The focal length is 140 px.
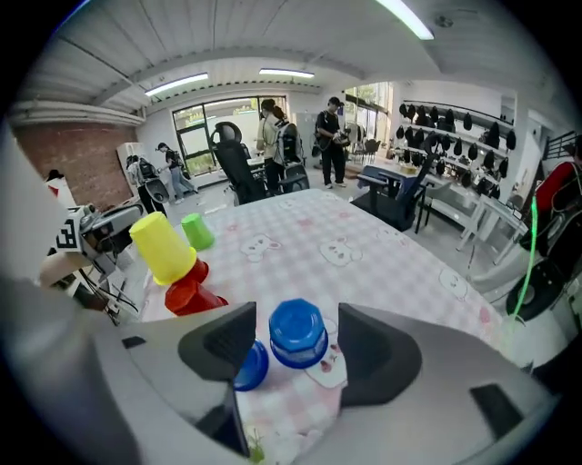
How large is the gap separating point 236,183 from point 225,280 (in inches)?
41.79

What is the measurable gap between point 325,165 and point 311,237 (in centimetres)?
269.5

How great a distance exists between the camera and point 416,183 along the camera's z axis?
714mm

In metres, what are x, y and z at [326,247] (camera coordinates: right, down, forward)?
(0.068, 0.022, 0.288)

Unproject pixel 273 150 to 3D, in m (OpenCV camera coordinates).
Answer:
(-0.221, -0.919, 1.302)

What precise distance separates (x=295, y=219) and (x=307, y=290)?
0.720 ft

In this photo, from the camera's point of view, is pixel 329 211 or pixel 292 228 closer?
pixel 292 228

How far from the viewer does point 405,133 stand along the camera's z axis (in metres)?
1.68

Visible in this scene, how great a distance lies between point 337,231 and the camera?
33.1 cm

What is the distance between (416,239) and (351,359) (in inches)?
80.65

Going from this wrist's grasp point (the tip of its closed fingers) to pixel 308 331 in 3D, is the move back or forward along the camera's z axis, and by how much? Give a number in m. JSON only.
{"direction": "back", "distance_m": 0.024}

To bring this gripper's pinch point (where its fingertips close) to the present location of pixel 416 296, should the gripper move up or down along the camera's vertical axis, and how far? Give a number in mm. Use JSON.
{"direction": "down", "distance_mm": 49}

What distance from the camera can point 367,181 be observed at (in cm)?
92.3

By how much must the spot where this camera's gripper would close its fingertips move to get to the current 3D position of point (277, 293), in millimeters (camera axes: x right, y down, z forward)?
(-19, 39, 105)

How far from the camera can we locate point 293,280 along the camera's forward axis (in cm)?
23.0

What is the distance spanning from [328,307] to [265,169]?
1.55m

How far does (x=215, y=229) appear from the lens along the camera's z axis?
1.228 feet

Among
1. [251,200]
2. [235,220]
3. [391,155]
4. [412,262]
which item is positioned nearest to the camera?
[412,262]

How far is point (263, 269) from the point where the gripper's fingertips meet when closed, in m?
0.15

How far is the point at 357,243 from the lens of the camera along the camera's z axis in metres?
0.29

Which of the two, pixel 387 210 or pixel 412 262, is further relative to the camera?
pixel 387 210

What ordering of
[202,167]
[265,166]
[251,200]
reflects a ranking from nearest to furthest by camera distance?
[251,200] < [265,166] < [202,167]

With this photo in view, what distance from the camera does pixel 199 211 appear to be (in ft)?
7.86

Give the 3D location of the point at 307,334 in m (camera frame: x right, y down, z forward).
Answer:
(0.009, 0.066, 0.081)

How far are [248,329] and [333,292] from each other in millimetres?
161

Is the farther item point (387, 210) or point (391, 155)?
point (391, 155)

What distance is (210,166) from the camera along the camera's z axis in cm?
367.4
